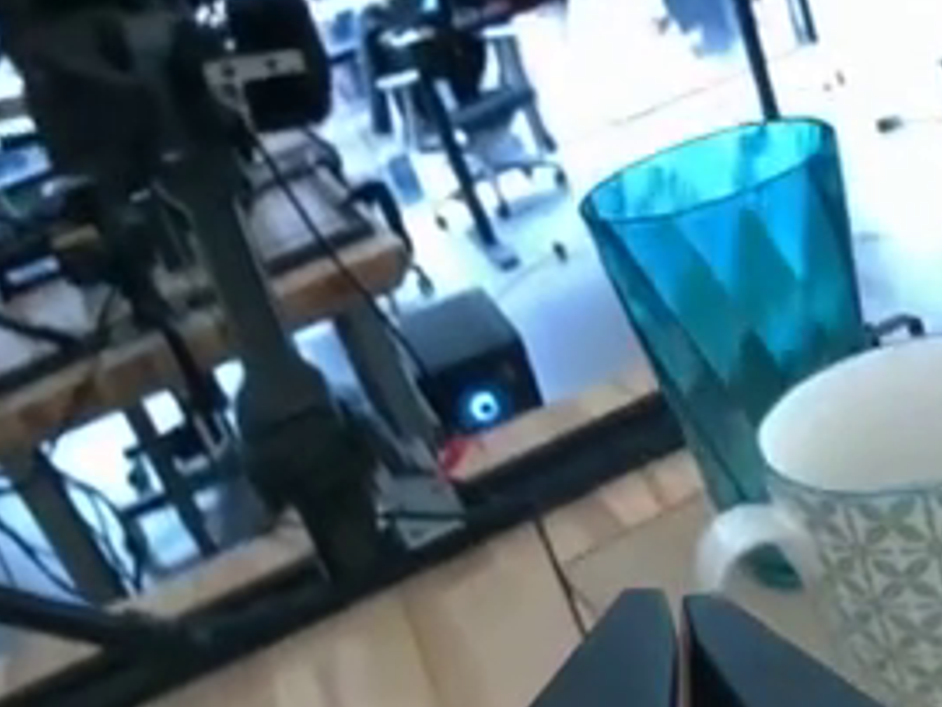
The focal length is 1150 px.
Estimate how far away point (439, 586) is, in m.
0.83
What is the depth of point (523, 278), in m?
4.26
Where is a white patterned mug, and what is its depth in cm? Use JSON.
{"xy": [922, 516], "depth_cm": 27.6}
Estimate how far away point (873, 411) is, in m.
0.34
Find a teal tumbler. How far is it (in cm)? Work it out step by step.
Pixel: (719, 218)
Opposite edges: (649, 353), (852, 266)
Span in the image = sqrt((852 - 649)^2 + (353 - 266)^2) = 221 px
Real span ≈ 7.5 cm
Distance from the camera = focal length * real span / span in the image = 1150 * 7.5 / 221 = 39.0 cm
